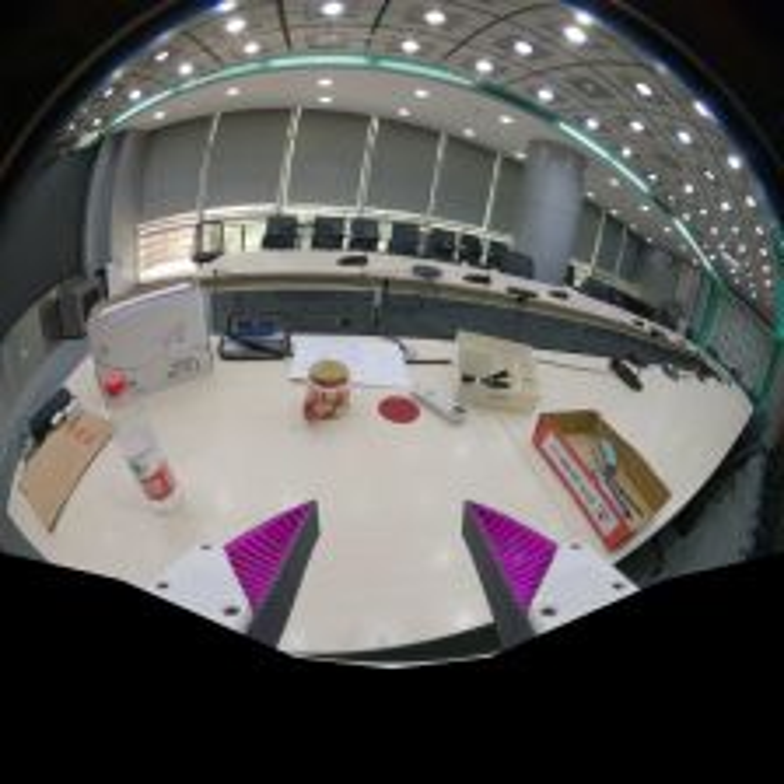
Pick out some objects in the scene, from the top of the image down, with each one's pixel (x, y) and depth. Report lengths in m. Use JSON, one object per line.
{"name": "black office chair", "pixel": [365, 232], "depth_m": 4.488}
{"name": "black office chair", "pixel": [327, 232], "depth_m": 4.063}
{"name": "black office chair", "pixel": [281, 232], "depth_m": 3.896}
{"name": "black office chair", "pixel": [404, 239], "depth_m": 4.557}
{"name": "black office chair", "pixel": [442, 243], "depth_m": 4.898}
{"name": "black office chair", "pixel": [470, 246], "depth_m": 5.385}
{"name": "black office chair", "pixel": [495, 257], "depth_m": 5.760}
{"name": "black office chair", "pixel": [516, 264], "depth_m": 3.248}
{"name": "black office chair", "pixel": [593, 288], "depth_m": 3.245}
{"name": "white cardboard box", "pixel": [155, 337], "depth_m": 0.511}
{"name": "white cardboard box", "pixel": [477, 351], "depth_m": 0.756}
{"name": "white paper sheet", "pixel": [369, 362], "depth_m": 0.804}
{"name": "white remote control", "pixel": [428, 397], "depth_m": 0.682}
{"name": "red floral mug", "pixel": [327, 397], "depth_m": 0.570}
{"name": "red round coaster", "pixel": [400, 411], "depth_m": 0.660}
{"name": "clear plastic bottle", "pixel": [134, 435], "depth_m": 0.269}
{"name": "red cardboard box", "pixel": [565, 439], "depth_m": 0.659}

